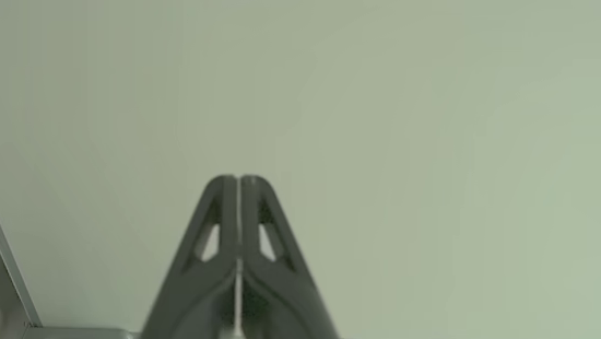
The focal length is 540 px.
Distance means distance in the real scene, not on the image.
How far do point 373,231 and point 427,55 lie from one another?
10.33 inches

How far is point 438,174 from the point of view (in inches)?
27.15

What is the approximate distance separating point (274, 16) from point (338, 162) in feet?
0.672

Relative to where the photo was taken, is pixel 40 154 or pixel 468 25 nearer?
pixel 468 25

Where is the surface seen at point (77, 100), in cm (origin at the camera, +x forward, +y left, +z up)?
(62.1, 27.3, 8.6)

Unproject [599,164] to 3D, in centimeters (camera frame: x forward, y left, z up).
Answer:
(66.8, -34.7, 0.6)

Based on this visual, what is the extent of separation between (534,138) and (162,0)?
45.1 cm

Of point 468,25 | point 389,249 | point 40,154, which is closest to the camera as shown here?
point 468,25

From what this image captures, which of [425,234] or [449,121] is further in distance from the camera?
[425,234]

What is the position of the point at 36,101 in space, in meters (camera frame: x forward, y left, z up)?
(0.621, 0.326, 0.086)

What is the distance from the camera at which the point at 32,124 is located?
639mm

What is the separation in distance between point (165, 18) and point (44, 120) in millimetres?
217

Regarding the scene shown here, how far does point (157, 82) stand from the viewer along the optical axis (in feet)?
2.014

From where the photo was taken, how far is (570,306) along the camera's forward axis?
2.706 ft

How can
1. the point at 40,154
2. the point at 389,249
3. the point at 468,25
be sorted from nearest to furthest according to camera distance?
the point at 468,25
the point at 40,154
the point at 389,249

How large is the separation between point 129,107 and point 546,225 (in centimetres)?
55.3

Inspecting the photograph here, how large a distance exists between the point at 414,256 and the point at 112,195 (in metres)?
0.432

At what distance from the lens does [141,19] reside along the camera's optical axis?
569 mm

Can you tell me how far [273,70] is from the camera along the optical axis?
1.997 feet

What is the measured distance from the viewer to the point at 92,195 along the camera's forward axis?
0.707m

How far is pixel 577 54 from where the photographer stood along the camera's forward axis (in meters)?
0.588

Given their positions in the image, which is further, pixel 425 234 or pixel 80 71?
pixel 425 234

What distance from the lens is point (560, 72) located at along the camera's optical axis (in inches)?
23.66
